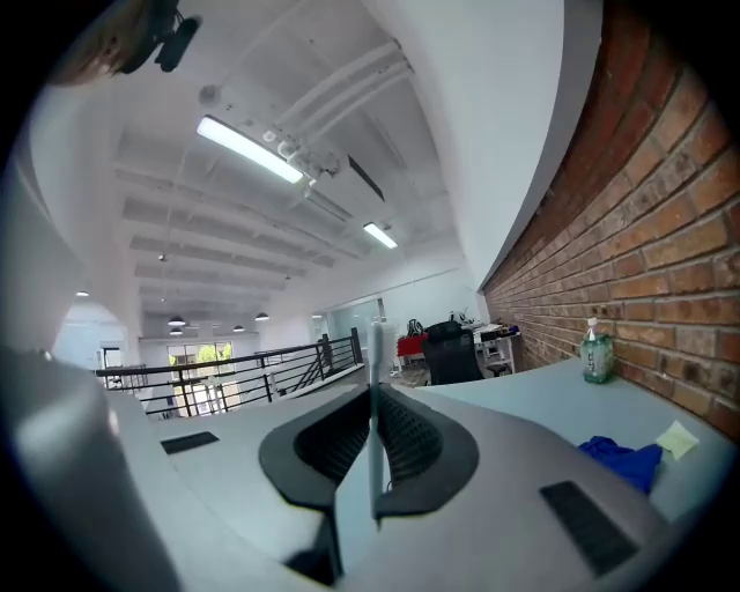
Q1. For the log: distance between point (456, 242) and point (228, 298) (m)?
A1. 8.138 m

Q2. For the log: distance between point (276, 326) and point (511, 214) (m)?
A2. 7.236 m

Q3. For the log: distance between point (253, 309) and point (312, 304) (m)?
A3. 2.660 m

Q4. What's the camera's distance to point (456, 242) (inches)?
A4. 162.9 in

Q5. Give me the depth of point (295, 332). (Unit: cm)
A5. 570.6 cm

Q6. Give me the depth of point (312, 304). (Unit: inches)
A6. 236.4 in

